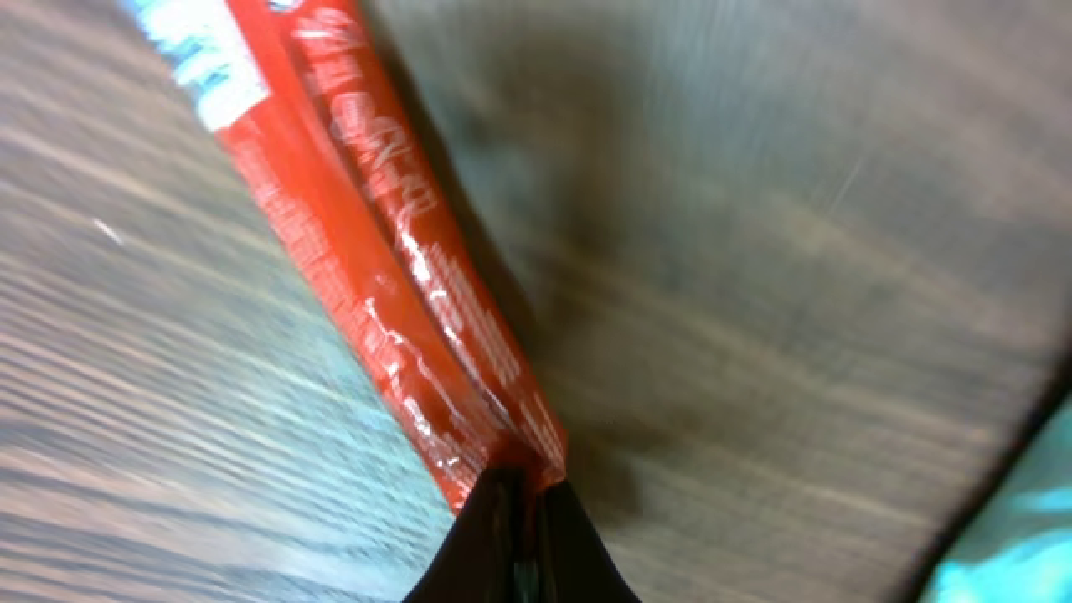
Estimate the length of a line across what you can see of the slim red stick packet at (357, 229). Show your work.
Real size: about 2.6 cm
Edge pixels: (299, 268), (432, 181)
Size in pixels = sqrt((432 - 299)^2 + (268 - 181)^2) = 159 px
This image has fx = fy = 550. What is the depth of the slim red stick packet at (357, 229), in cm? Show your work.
Depth = focal length * real size / size in pixels = 550 * 2.6 / 159 = 9.0 cm
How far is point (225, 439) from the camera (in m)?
0.107
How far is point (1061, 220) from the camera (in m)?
0.086
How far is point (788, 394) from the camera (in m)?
0.098
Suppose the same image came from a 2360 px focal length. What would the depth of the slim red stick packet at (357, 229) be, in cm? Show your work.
Depth = focal length * real size / size in pixels = 2360 * 2.6 / 159 = 38.6 cm
